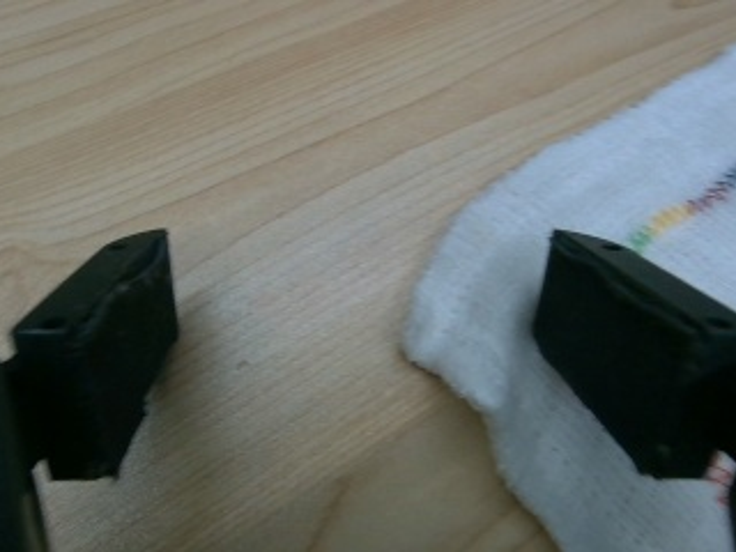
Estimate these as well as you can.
[INFO] sensor-to-point column 228, row 325 distance: 9.9 cm
[INFO] sensor-to-point column 332, row 387 distance: 9.6 cm
[INFO] sensor-to-point column 668, row 281 distance: 7.8 cm
[INFO] sensor-to-point column 159, row 346 distance: 8.0 cm
[INFO] sensor-to-point column 376, row 334 distance: 10.2 cm
[INFO] sensor-to-point column 707, row 502 distance: 8.7 cm
